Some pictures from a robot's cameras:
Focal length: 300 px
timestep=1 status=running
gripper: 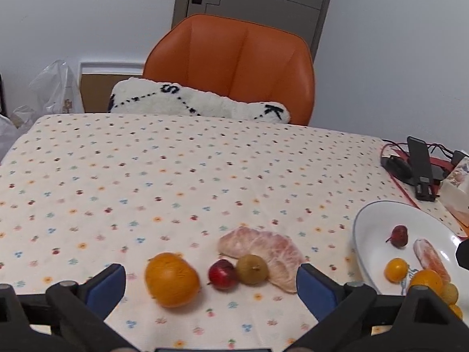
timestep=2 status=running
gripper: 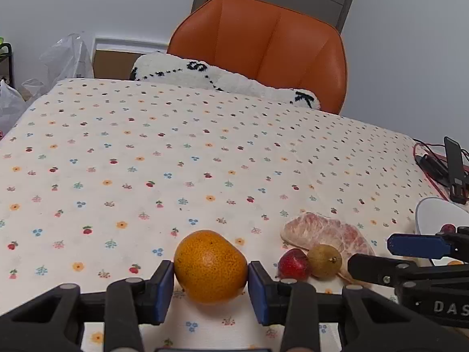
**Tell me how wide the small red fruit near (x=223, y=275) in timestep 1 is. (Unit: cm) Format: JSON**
{"result_cm": 2.3}

